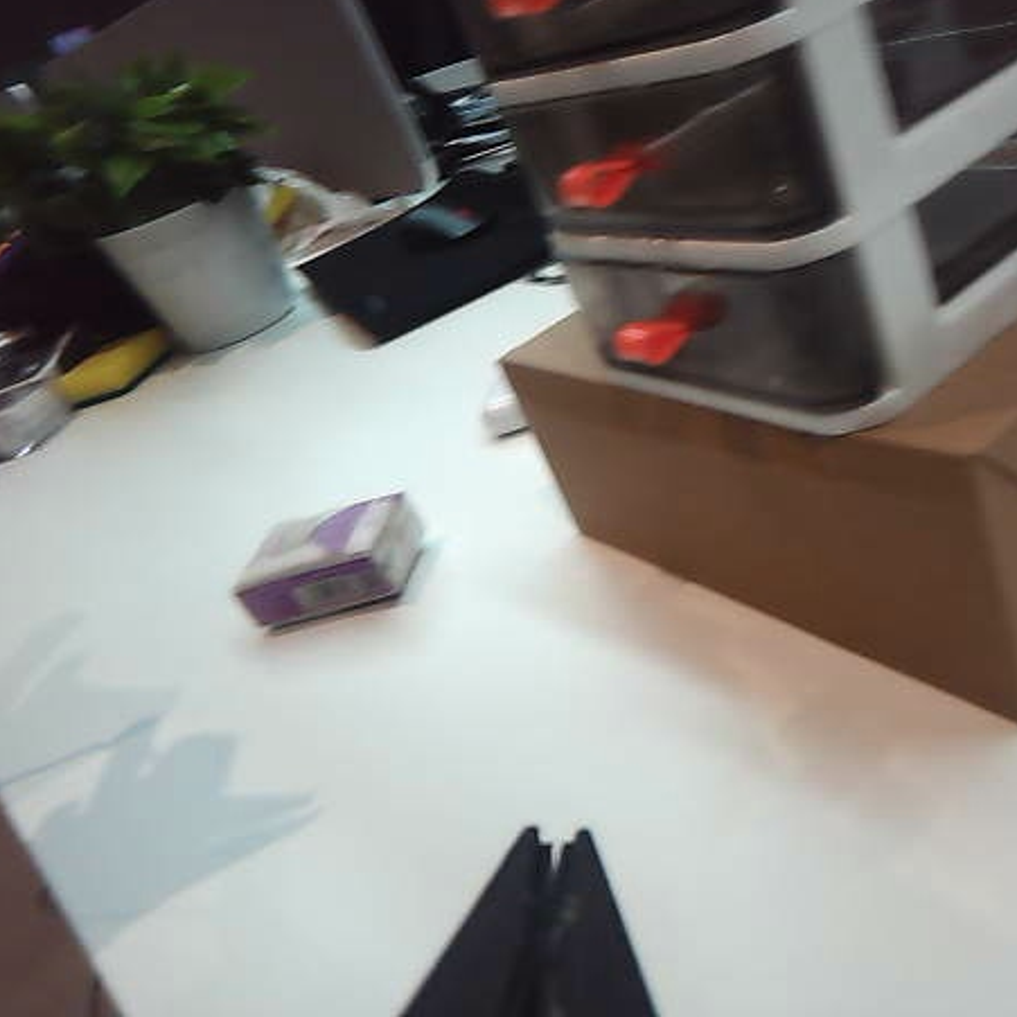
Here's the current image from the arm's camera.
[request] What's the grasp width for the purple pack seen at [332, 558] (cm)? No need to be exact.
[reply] 5 cm
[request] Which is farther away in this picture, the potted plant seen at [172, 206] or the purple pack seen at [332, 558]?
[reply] the potted plant
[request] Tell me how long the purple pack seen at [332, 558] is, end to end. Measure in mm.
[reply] 87 mm
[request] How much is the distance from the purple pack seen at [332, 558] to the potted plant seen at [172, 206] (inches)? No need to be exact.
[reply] 24 in
